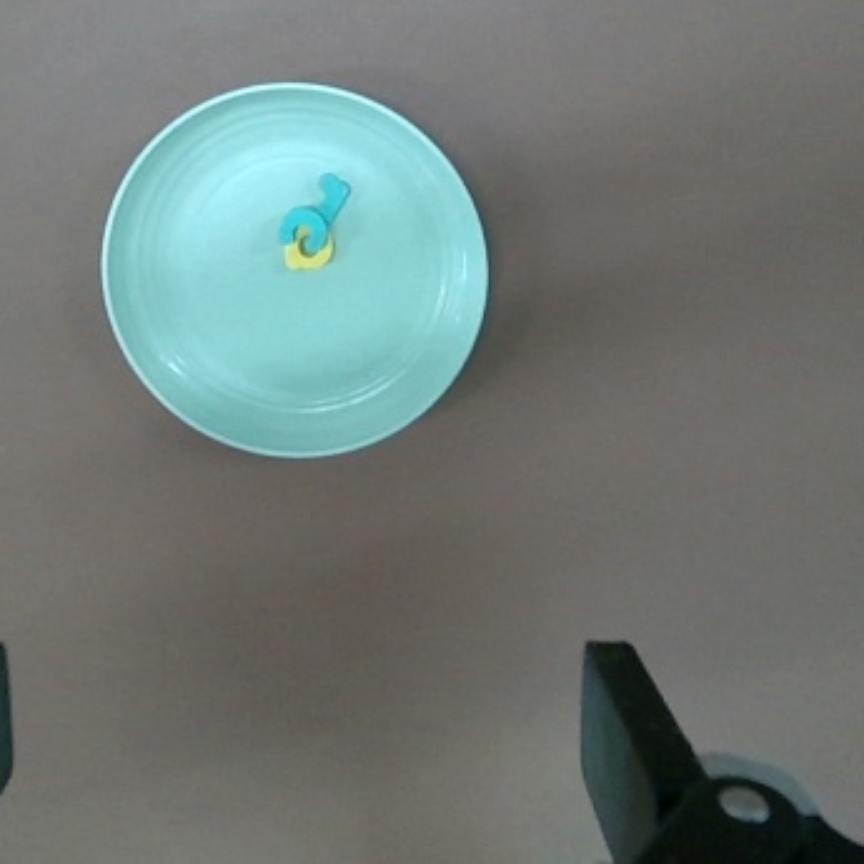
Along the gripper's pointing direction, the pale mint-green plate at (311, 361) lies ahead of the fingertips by 0.363 m.
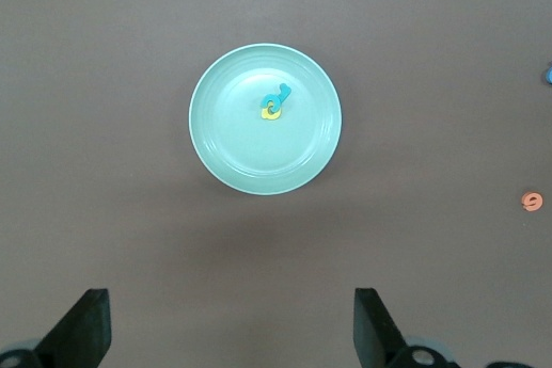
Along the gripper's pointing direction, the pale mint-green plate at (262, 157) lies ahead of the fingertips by 0.397 m.
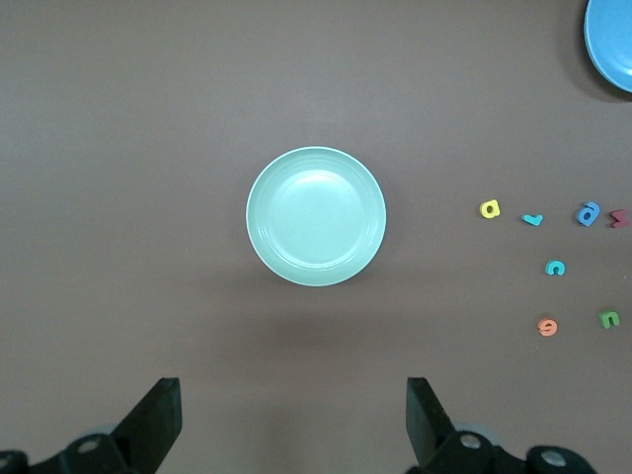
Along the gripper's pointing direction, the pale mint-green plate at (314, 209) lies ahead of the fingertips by 0.398 m.
